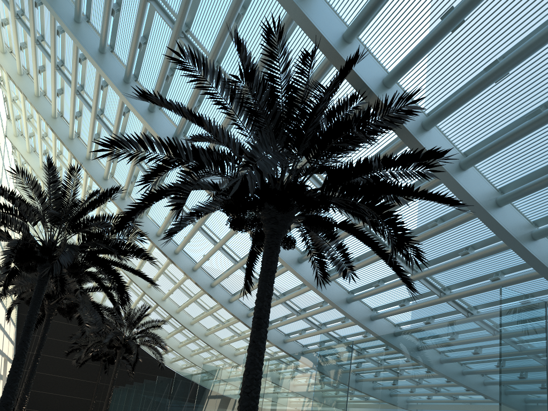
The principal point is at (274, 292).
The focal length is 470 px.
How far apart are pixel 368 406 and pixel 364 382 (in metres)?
0.33

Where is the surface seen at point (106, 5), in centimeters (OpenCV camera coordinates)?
(-387, -664, 1079)

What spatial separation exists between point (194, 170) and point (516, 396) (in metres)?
4.02

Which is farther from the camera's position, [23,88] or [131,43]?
[23,88]

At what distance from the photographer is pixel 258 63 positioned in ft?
29.4

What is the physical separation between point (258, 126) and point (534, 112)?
162 inches

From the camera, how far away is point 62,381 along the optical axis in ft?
107

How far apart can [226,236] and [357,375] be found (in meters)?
9.54

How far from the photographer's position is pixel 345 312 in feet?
45.1

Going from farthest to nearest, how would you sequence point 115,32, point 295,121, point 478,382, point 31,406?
point 31,406 → point 115,32 → point 295,121 → point 478,382

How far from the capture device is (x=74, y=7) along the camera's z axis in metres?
12.2

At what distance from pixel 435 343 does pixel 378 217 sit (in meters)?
2.04

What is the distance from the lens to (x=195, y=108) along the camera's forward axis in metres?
11.4

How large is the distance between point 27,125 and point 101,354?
15608mm

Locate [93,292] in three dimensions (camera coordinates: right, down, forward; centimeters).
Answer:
(-1323, 5, 3428)

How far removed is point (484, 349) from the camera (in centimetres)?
432

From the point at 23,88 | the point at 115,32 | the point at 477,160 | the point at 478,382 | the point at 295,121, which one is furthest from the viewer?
the point at 23,88

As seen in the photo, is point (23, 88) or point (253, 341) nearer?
point (253, 341)

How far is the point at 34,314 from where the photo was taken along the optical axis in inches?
413

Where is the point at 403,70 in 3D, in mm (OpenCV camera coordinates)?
(2023, -3474, 7303)

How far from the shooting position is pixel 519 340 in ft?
11.9

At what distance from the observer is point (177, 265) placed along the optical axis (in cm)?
1824

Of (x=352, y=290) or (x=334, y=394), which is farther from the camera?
(x=352, y=290)
